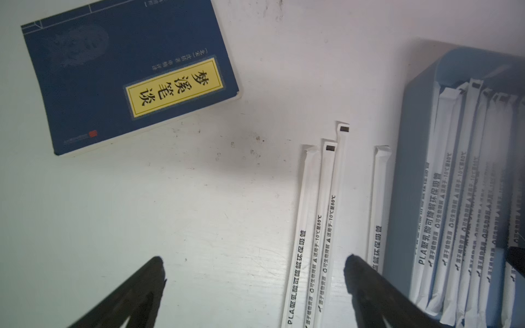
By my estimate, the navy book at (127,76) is 7in from the camera.
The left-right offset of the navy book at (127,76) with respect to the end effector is 5in to the left.
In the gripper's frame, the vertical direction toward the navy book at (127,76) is up.
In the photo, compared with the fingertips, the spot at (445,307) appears lower.
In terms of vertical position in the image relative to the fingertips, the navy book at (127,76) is further up.
